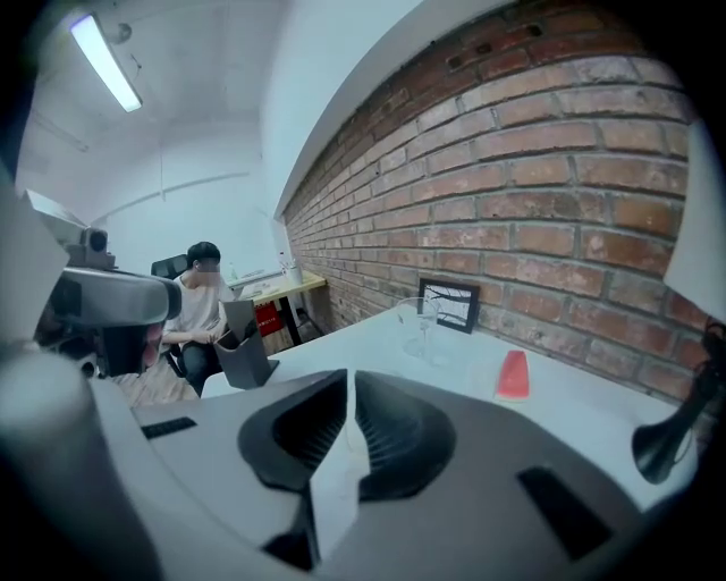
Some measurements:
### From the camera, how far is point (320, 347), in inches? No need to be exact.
It's about 15 in away.

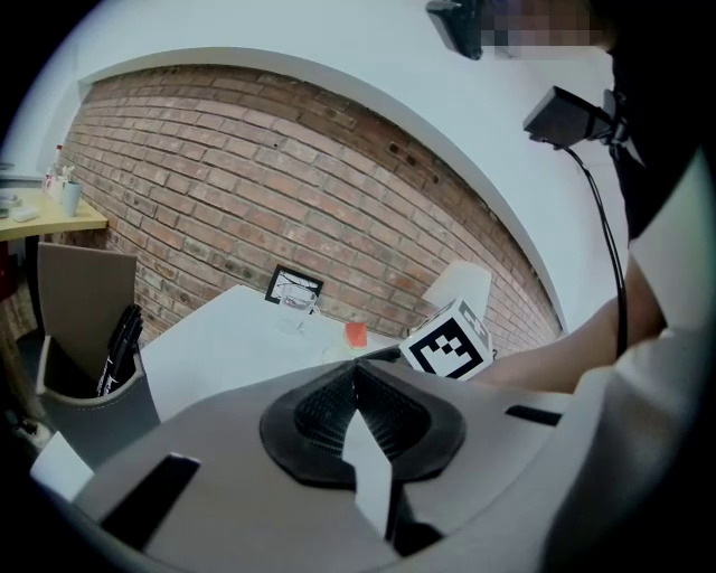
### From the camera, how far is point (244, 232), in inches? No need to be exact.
It's about 17 in away.

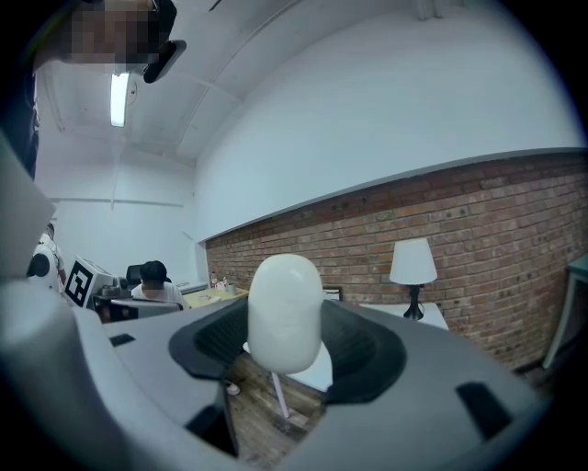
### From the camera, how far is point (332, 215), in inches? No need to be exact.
It's about 35 in away.

